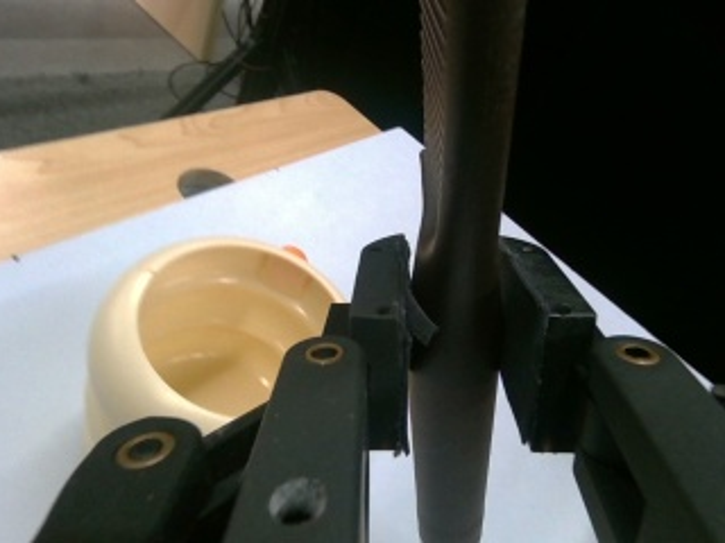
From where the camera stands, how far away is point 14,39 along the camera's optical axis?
1.502m

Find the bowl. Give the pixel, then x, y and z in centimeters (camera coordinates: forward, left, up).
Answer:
(200, 329), at (24.3, 7.7, -2.8)

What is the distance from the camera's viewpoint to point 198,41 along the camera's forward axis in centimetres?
182.8

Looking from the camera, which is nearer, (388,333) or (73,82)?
(388,333)

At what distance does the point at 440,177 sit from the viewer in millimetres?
82

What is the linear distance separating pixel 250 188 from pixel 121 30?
1719 mm

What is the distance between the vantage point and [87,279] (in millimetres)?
288

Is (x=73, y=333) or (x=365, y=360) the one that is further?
(x=73, y=333)

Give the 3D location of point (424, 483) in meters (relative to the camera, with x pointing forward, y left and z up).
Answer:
(0.112, -0.014, -0.049)

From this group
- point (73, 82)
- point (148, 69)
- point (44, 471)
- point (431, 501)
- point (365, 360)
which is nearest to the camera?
point (365, 360)

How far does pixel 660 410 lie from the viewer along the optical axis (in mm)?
58

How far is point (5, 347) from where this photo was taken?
249mm

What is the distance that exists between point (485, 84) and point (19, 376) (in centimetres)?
25.9

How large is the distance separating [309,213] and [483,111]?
0.335 m

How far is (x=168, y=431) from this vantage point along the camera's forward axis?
0.064 metres

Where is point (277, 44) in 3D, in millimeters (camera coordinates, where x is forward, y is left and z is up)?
(1442, 243, 660)

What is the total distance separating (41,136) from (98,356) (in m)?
1.393

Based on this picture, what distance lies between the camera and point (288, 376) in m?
0.069
